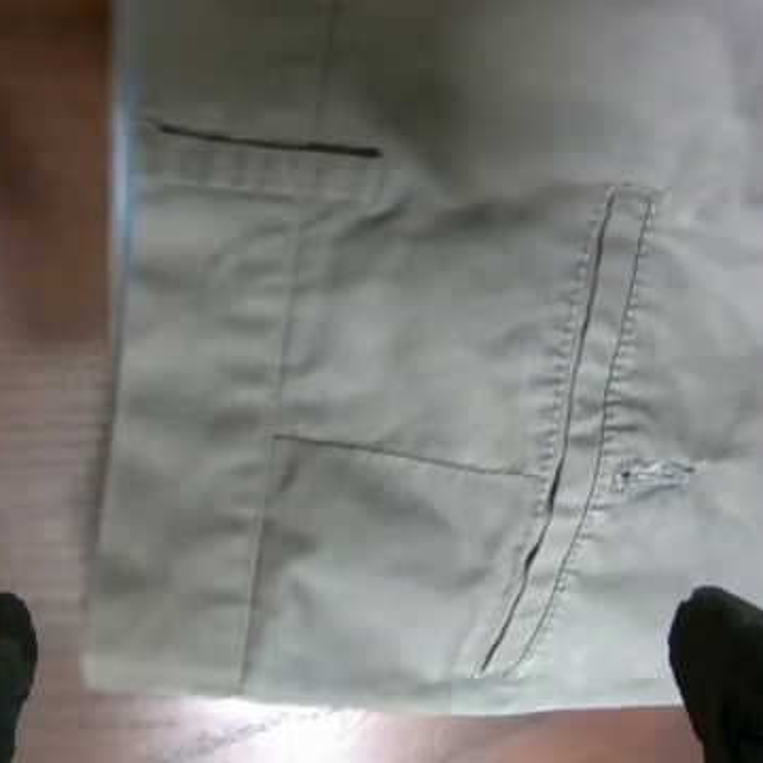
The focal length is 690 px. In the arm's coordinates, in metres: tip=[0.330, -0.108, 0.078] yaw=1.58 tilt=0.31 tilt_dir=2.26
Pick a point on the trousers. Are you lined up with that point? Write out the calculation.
Trousers: at (393, 318)
Spot straight below the gripper: (272, 437)
Offset right in the picture ≈ 0.029 m
Offset up in the picture ≈ 0.030 m
Picture right, in the arm's axes = (cos(yaw), sin(yaw)) = (cos(1.58), sin(1.58)) = (-0.009, 1.000)
Picture up, in the arm's axes = (-sin(yaw), cos(yaw)) = (-1.000, -0.009)
Move = offset right × picture right + offset up × picture up = 0.029 × (-0.009, 1.000) + 0.030 × (-1.000, -0.009) = (-0.030, 0.029) m
New position = tip + move = (0.330, -0.108) + (-0.030, 0.029) = (0.300, -0.079) m
Distance to move = √((-0.030)² + 0.029²) = 0.042 m
Lined up (within 0.02 m)? 0.042 ≥ 0.02, so no
